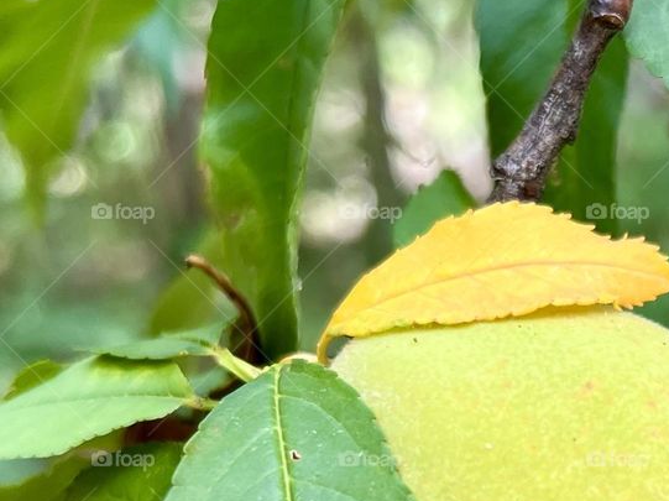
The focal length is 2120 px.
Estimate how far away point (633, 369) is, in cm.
21.1
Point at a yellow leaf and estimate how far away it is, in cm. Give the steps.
Location: (498, 272)
Opposite edges: (346, 295), (660, 252)
Span in pixels = √((660 - 346)² + (295 - 252)²) = 317 px
True span ≈ 3.2 cm
Depth = focal length · true span / span in pixels = 2120 · 3.2 / 317 = 21.4 cm
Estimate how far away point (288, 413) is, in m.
0.208
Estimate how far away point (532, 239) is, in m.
0.215
